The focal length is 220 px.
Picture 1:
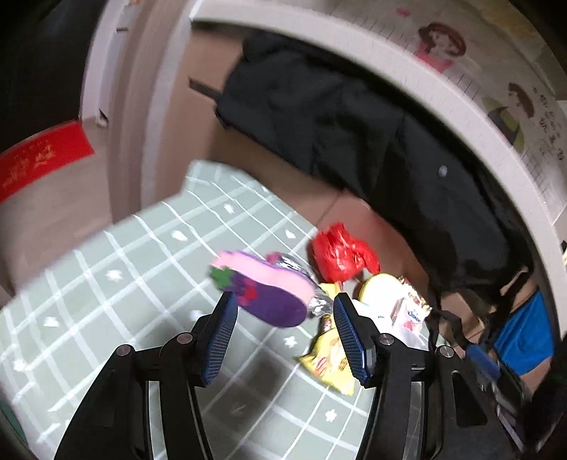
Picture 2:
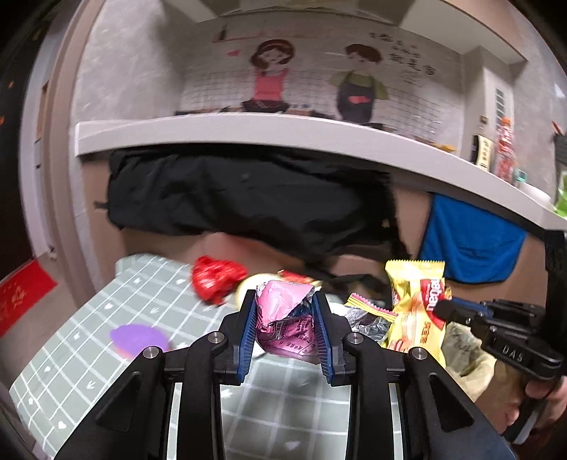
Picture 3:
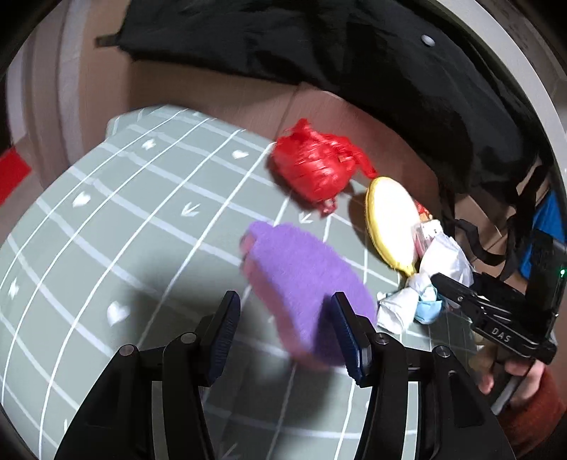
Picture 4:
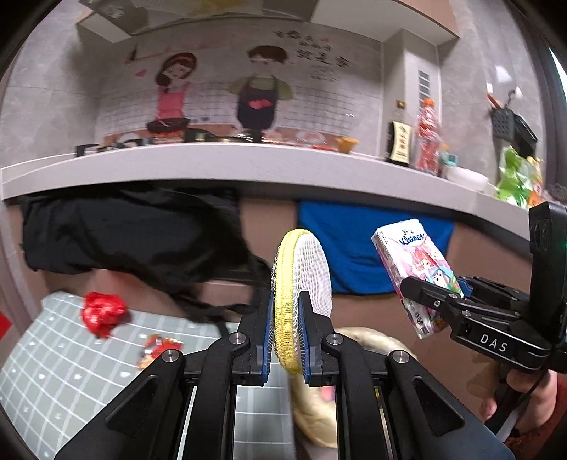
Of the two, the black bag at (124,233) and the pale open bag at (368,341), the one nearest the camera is the black bag.
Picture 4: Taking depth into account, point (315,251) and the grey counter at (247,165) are 184 mm apart.
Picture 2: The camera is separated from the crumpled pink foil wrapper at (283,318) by 106 mm.
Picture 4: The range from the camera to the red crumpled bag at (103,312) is 288 mm.
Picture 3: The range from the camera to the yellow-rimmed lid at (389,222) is 207 mm.
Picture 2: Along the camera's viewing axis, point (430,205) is 340 mm out.
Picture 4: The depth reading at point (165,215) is 300 mm.
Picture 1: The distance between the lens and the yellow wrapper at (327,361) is 209 mm.
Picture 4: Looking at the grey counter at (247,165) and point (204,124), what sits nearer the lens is the grey counter at (247,165).
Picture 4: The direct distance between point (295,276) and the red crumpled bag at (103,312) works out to 407 mm.
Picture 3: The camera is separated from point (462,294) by 146 mm.
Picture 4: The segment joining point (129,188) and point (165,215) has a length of 89 mm.
